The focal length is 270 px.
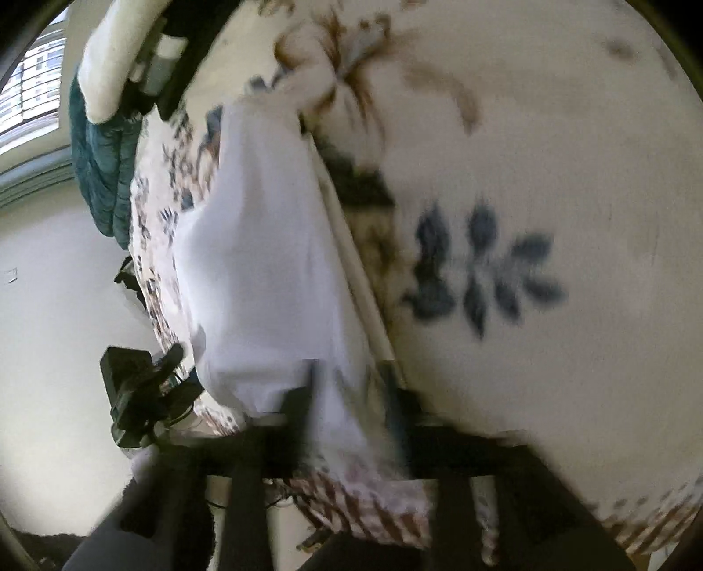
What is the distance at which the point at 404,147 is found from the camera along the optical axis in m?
0.10

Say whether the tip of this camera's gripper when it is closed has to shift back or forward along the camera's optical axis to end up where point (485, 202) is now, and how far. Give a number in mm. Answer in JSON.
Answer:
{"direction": "back", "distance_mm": 38}

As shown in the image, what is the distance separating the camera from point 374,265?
13.4 cm

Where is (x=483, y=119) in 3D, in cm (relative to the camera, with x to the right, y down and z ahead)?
(5.0, -6.7, 7.9)

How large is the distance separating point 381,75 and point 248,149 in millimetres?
79

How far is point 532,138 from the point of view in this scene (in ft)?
0.23

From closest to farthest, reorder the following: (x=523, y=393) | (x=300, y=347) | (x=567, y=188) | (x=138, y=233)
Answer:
(x=567, y=188)
(x=523, y=393)
(x=300, y=347)
(x=138, y=233)

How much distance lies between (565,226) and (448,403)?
0.348 feet

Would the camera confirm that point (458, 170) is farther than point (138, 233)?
No

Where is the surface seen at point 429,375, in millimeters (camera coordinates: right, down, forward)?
(40, 43, 133)

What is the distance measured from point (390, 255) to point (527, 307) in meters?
0.07

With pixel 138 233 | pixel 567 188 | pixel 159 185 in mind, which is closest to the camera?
pixel 567 188

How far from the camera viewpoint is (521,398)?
105 millimetres

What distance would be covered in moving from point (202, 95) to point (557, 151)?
0.32 metres

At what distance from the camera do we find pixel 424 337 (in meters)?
0.13

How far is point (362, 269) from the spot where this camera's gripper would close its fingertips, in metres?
0.05

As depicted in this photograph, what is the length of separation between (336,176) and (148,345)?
6.887 ft

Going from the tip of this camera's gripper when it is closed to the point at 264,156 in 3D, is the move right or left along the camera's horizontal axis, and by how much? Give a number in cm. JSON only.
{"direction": "left", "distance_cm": 4.8}

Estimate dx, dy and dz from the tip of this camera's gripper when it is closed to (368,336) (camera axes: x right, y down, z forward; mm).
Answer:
(7, -14, 10)

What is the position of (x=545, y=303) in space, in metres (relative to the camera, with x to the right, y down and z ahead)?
(0.077, 0.004, 0.088)

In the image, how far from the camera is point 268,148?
12.3 cm

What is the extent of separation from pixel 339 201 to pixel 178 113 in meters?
0.32

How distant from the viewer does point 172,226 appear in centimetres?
31.5

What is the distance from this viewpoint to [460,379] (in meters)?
0.12

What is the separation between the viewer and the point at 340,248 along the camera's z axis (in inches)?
5.16

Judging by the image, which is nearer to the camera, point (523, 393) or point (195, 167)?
point (523, 393)

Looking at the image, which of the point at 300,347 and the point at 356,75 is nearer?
the point at 356,75
